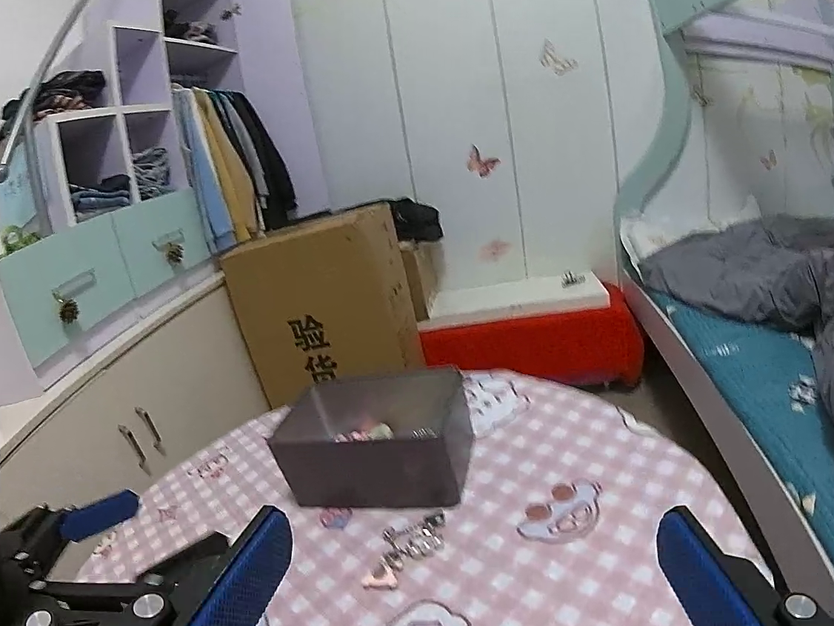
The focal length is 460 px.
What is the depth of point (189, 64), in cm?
114.4
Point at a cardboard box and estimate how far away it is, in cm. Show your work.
Location: (419, 255)
Endpoints: (417, 242), (423, 321)
Apparent span = sqrt((423 - 417)^2 + (321 - 242)^2) = 79 px
True span: about 27.7 cm
Distance = focal length * true span / apparent span = 460 * 27.7 / 79 = 161.3 cm
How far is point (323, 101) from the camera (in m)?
1.474
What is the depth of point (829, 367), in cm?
67.4
